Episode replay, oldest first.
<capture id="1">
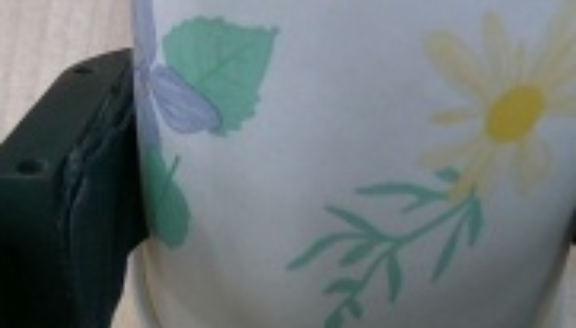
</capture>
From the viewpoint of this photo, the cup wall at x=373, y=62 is 55 mm away.
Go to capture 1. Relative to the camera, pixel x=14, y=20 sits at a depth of 170 mm.
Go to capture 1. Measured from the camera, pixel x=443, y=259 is 66 mm away.
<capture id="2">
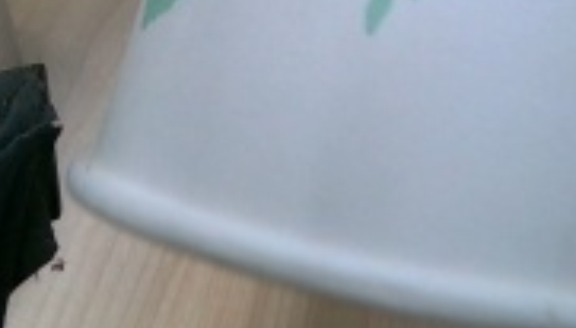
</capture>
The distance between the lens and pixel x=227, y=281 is 226 mm.
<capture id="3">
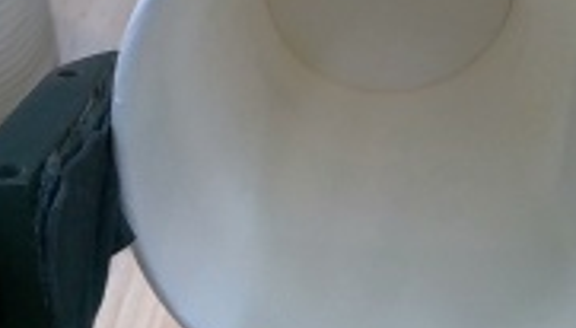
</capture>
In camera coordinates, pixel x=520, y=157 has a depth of 100 mm.
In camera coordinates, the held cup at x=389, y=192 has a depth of 111 mm.
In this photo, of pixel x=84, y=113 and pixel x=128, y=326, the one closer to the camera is pixel x=84, y=113.
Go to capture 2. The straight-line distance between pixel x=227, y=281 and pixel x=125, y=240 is 36 mm.
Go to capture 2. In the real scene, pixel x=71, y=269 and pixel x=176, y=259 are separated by 33 mm, point to point.
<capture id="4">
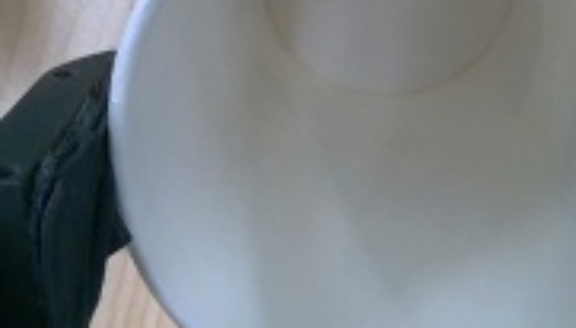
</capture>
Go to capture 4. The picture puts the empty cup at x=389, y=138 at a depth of 129 mm.
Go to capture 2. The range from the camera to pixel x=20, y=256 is 88 mm.
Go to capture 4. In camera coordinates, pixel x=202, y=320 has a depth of 90 mm.
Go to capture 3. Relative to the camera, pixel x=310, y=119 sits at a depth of 122 mm.
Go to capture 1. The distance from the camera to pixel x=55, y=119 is 74 mm.
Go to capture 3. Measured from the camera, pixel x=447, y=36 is 119 mm away.
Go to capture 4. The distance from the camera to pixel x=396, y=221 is 112 mm.
